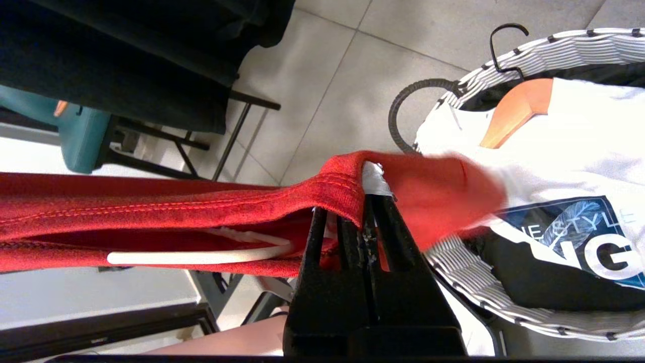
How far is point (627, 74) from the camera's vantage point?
378 millimetres

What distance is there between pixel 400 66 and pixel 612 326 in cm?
78.3

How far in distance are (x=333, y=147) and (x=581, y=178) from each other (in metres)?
0.787

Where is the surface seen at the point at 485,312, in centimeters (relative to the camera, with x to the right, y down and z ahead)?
(25.7, 20.7, 51.7)

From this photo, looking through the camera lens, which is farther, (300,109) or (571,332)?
(300,109)

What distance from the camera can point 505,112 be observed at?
425 millimetres

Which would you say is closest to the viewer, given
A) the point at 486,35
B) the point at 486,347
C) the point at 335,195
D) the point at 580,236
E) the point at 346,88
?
the point at 335,195

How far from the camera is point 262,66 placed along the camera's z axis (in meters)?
1.436

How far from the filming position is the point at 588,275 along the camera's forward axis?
0.366m

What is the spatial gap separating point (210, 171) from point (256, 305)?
121.7 cm

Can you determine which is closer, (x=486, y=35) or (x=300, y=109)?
(x=486, y=35)

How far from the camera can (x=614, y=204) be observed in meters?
0.335

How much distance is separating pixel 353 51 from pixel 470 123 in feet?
2.310

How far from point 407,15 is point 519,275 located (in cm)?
80.2

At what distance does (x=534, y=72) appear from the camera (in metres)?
0.451

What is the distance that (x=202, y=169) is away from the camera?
1690 millimetres

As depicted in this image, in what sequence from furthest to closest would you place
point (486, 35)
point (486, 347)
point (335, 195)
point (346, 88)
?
point (346, 88) → point (486, 35) → point (486, 347) → point (335, 195)

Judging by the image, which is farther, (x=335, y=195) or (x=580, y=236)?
(x=580, y=236)

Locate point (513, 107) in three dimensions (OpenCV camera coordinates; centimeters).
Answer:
(24.4, -9.8, 41.8)

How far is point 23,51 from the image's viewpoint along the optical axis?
0.376m

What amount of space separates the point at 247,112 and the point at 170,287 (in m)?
0.838

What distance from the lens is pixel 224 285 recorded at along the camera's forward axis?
2.060 feet

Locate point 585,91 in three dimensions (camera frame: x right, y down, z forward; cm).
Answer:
(29.2, -10.3, 36.0)
